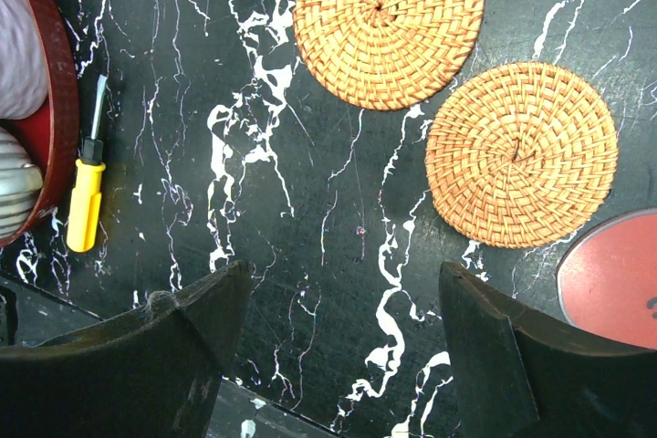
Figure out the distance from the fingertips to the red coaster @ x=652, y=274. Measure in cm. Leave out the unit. 17.3
